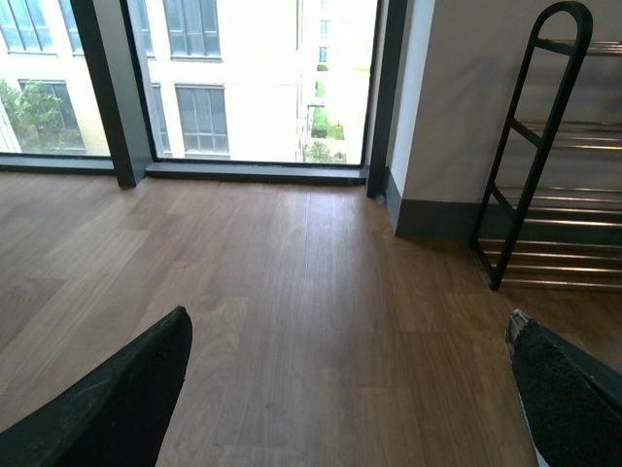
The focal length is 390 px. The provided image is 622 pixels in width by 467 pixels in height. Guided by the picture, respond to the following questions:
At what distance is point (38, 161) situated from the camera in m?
1.487

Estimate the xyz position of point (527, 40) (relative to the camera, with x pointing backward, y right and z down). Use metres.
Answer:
(-0.776, 0.437, -0.401)

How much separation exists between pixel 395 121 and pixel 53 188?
1.155 metres

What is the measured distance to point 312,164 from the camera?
1491 millimetres

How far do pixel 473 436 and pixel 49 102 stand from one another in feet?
5.564

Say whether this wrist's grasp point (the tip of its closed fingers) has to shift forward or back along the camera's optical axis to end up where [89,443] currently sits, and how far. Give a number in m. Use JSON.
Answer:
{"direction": "back", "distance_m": 0.040}

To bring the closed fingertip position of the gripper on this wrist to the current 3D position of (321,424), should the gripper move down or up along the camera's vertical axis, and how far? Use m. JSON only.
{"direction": "down", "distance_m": 0.267}

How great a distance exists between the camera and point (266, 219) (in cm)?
114.4

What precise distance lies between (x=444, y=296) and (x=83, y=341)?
0.742 metres

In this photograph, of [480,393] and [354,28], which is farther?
[354,28]

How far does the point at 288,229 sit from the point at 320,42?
670 millimetres

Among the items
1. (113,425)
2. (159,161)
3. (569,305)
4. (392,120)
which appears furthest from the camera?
(159,161)

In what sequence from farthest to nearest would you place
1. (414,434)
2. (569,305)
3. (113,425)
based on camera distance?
(569,305)
(414,434)
(113,425)

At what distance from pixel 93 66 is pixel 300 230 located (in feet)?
2.704

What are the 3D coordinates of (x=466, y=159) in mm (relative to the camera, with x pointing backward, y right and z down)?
(-937, 379, -193)

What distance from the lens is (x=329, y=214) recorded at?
1174 millimetres

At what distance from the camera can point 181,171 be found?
141.7 centimetres

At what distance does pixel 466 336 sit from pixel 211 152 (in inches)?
45.91

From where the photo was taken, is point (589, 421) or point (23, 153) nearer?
point (589, 421)

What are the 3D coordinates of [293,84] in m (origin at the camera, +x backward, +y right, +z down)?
(-1.376, -0.063, -0.550)

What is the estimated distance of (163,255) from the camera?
38.51 inches

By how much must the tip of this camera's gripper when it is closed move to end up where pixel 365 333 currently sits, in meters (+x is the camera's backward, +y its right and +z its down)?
(-0.658, 0.099, 0.163)

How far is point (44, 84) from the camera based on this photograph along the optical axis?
4.593 feet

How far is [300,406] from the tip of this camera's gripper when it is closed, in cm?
58.1

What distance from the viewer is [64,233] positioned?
3.497 ft

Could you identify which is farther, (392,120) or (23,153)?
(23,153)

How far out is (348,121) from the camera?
143.3 centimetres
